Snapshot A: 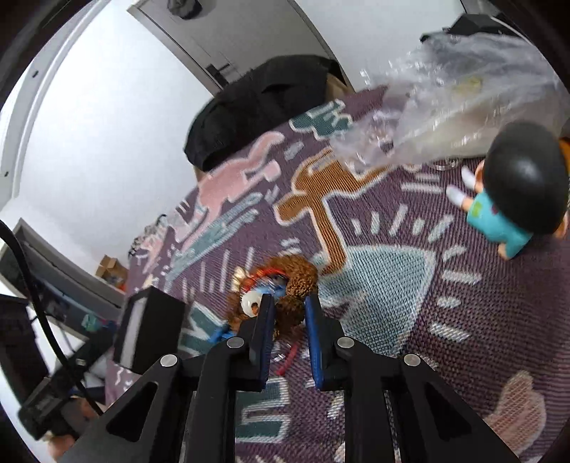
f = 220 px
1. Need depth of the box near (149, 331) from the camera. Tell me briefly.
Roughly 208 mm from the viewpoint.
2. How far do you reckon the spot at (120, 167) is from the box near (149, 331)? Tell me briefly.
Approximately 1846 mm.
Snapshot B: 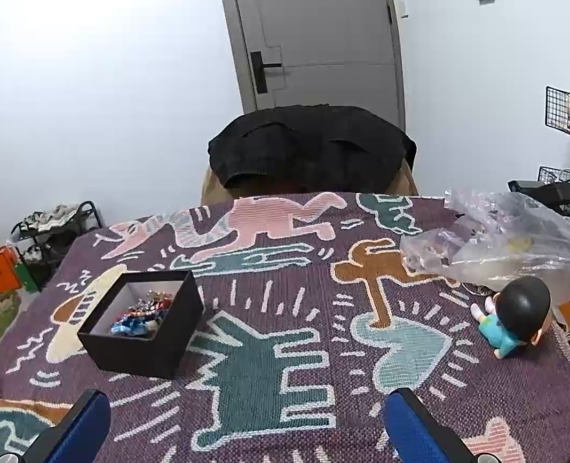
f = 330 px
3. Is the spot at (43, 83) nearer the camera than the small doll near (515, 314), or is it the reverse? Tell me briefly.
The small doll near (515, 314) is nearer.
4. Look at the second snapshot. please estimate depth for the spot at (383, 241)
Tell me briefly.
Looks like 496 mm.
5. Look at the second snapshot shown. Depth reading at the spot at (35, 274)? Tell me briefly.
About 1785 mm.
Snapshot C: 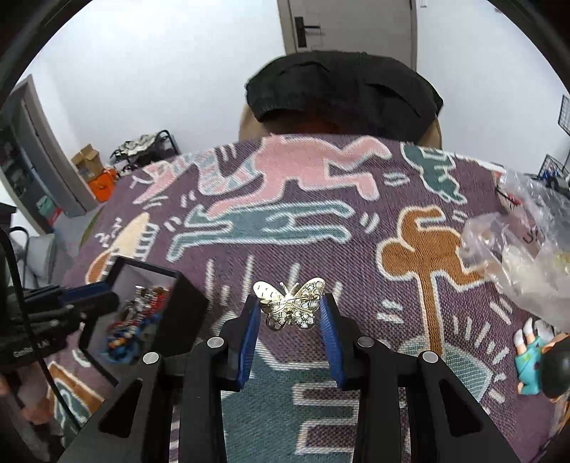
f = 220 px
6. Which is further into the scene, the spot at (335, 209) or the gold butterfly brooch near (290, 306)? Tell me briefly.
It would be the spot at (335, 209).
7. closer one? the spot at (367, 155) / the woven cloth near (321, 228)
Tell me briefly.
That's the woven cloth near (321, 228).
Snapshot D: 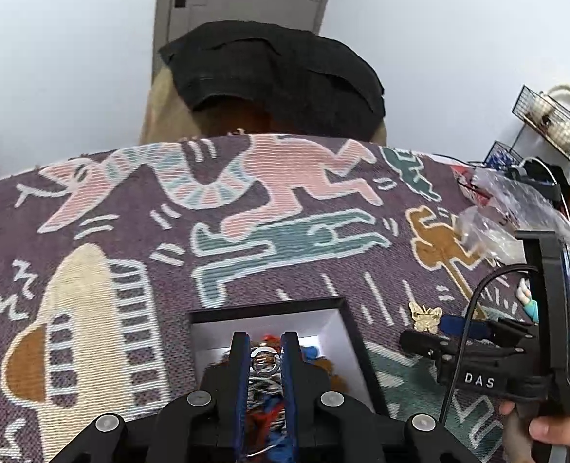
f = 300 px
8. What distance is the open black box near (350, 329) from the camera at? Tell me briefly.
I'd say 182 mm.
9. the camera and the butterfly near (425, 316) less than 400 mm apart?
Yes.
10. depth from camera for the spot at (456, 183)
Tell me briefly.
It's roughly 517 mm from the lens.
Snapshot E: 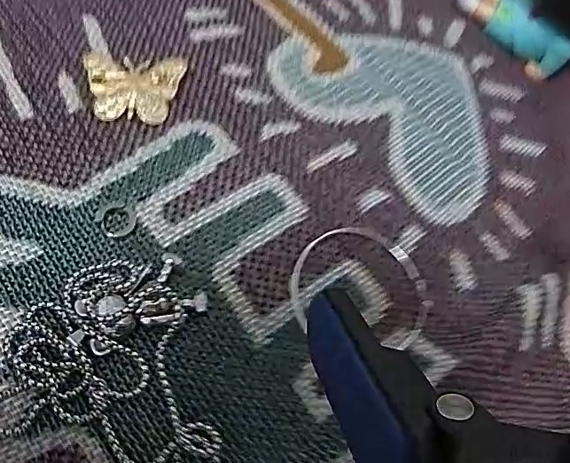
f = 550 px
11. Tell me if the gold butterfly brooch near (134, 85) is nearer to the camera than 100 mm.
No.
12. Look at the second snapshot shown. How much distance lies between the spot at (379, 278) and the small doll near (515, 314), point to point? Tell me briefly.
Around 194 mm, point to point.
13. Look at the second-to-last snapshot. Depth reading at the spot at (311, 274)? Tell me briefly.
Roughly 277 mm from the viewpoint.
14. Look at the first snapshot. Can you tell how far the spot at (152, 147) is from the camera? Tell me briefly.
1337 mm or so.
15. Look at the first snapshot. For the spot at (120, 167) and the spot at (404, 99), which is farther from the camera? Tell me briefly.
I think the spot at (120, 167).
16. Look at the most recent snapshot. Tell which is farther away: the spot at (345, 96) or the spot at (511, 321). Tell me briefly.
It's the spot at (345, 96).
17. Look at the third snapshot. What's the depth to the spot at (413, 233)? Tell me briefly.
About 222 mm from the camera.
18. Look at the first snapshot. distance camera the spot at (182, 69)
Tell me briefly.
Its depth is about 1008 mm.
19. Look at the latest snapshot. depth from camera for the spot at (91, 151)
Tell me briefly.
It's 187 mm away.
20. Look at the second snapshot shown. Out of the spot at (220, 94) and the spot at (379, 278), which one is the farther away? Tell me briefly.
The spot at (220, 94), I'd say.
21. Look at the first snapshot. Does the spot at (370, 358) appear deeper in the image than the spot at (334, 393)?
No.
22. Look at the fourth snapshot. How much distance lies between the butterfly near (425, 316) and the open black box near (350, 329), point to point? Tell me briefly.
Around 133 mm.
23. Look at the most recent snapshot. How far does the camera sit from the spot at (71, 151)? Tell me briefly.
Maybe 185 mm.
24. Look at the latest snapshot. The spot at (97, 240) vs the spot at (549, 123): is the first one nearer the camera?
Yes.
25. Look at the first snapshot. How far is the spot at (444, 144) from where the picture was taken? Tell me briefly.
It's roughly 120 mm from the lens.
